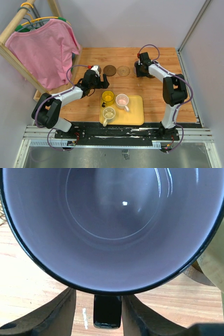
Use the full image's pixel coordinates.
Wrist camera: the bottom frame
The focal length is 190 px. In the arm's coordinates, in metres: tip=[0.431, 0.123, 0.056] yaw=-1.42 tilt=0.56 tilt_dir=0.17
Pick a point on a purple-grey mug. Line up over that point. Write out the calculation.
Purple-grey mug: pixel (112, 209)
Where the gripper would land: (97, 292)
Offset right in the picture ≈ 0.011 m
Offset up in the picture ≈ 0.062 m
Picture right, in the arm's axes = (cos(yaw), sin(yaw)) = (cos(-1.42), sin(-1.42)) = (0.150, -0.989)
Picture up, in the arm's axes = (-sin(yaw), cos(yaw)) = (0.989, 0.150)
Move = offset right * picture right + offset up * picture up = 0.011 * (0.150, -0.989) + 0.062 * (0.989, 0.150) = (0.063, -0.002) m
Target = tip + move = (0.431, 0.123) + (0.063, -0.002) = (0.494, 0.121) m
Distance to move = sqrt(0.063^2 + (-0.002)^2) = 0.063 m
Lined up before moving (within 0.02 m)? 0.063 >= 0.02, so no
